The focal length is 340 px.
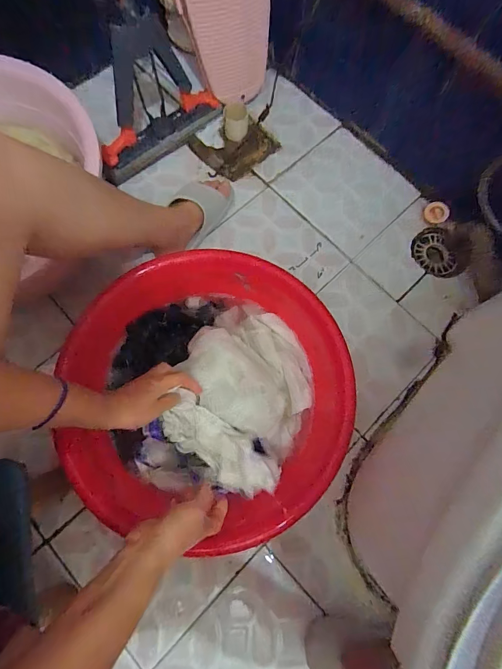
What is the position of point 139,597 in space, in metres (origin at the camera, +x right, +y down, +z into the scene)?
(-0.097, 0.227, 0.296)

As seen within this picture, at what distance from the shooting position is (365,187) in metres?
0.761

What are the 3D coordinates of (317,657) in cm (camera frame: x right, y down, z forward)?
(9.9, 48.4, 51.3)

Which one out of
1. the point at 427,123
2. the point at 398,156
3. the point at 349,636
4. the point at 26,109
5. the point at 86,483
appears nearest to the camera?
the point at 86,483

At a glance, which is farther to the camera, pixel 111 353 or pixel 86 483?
pixel 111 353

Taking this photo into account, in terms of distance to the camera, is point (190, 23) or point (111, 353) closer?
point (111, 353)

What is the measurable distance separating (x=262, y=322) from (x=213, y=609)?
1.520 ft

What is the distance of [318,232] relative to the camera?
72.5cm

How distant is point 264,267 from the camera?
53.5 cm

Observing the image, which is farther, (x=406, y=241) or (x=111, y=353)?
(x=406, y=241)

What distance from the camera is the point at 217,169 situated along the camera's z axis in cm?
75.0

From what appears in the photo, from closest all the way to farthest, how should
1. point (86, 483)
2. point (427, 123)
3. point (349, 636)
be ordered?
1. point (86, 483)
2. point (349, 636)
3. point (427, 123)

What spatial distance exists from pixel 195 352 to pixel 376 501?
402mm

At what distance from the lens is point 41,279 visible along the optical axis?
0.666 m

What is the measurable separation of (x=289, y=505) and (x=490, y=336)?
18.06 inches

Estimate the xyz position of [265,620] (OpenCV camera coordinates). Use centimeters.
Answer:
(2.3, 44.9, 53.9)

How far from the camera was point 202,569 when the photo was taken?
0.559m

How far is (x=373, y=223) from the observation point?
2.399 ft

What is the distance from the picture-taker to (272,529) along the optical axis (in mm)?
438

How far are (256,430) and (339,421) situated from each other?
0.407 ft

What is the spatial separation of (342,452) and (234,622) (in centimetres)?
33.3

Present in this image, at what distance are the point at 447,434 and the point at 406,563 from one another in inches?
8.22

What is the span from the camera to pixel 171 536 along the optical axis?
0.338m
